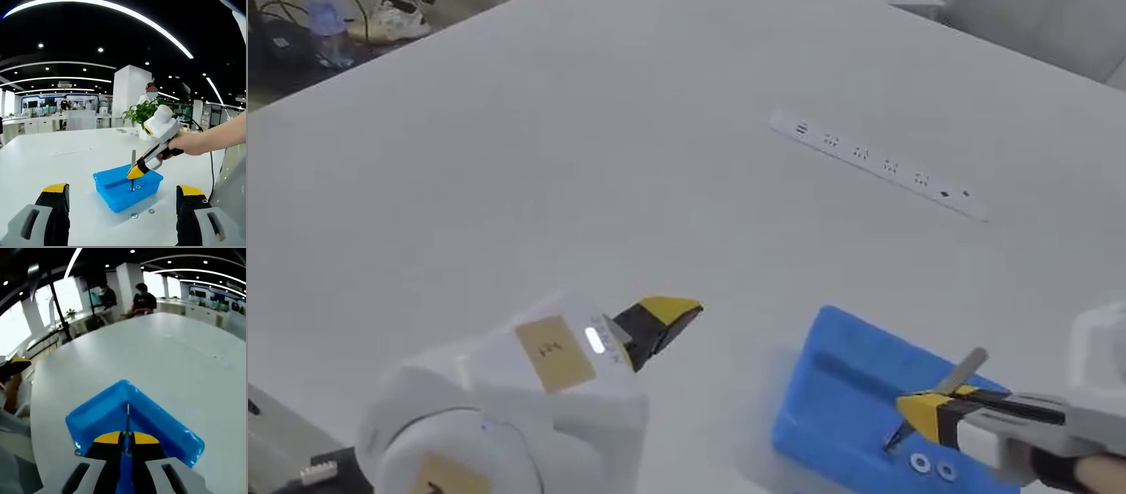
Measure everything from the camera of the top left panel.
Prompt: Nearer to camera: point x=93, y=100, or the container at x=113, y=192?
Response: the container at x=113, y=192

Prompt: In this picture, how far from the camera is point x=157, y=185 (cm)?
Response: roughly 26.0 cm

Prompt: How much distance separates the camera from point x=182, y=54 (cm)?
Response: roughly 217.9 cm

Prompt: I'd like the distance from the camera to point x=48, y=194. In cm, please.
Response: roughly 6.2 cm

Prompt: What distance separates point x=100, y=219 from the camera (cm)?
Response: roughly 16.5 cm

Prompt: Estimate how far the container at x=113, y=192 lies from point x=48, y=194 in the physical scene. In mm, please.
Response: roughly 246 mm

